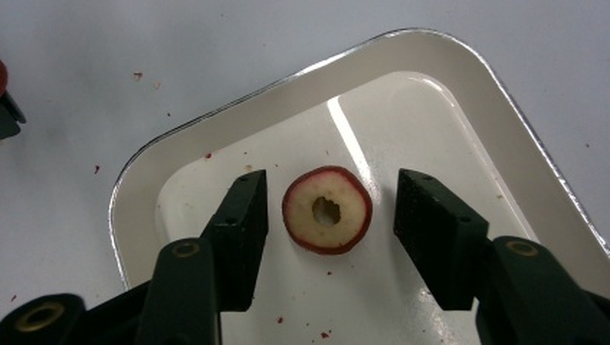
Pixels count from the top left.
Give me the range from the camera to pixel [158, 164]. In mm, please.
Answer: 127 mm
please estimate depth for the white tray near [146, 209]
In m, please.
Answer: 0.127 m
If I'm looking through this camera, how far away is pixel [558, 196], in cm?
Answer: 10.2 cm
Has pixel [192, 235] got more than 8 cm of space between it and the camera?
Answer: yes
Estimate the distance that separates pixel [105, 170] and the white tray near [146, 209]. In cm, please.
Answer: 3.2 cm
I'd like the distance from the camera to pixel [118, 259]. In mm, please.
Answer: 112 mm
